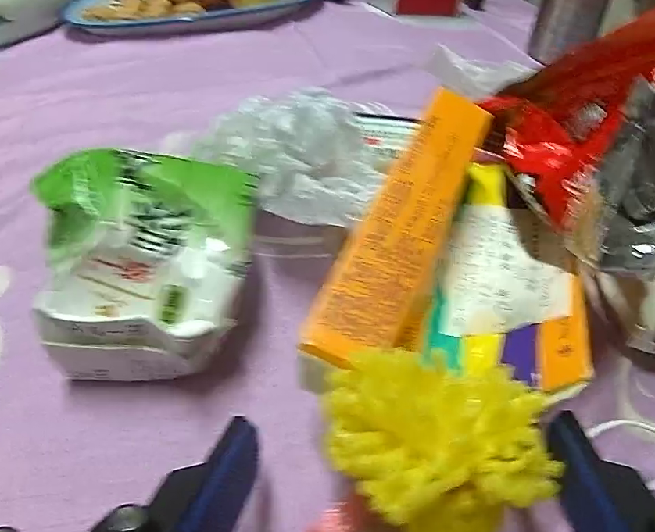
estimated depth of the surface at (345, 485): 13 centimetres
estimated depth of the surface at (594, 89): 12 centimetres
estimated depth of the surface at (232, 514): 9 centimetres
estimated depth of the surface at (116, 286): 13 centimetres
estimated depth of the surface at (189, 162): 16 centimetres
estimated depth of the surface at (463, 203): 16 centimetres
